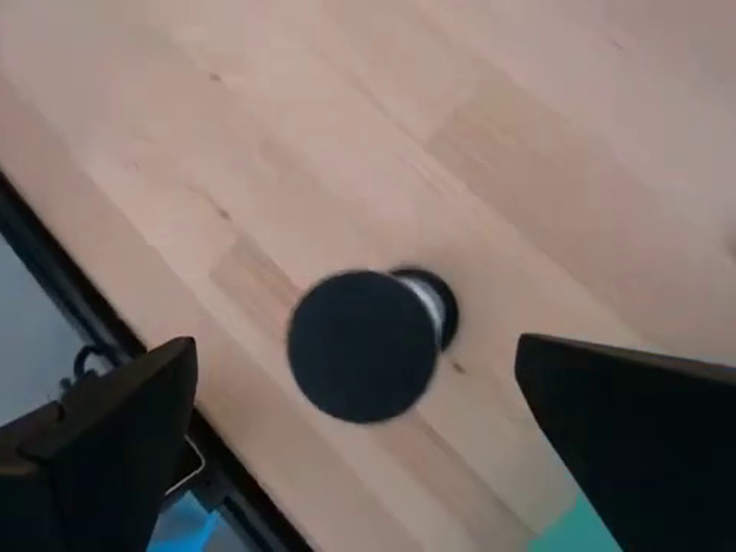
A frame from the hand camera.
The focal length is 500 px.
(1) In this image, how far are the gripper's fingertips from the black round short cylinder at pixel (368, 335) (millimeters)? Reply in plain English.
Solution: 38 mm from the fingertips.
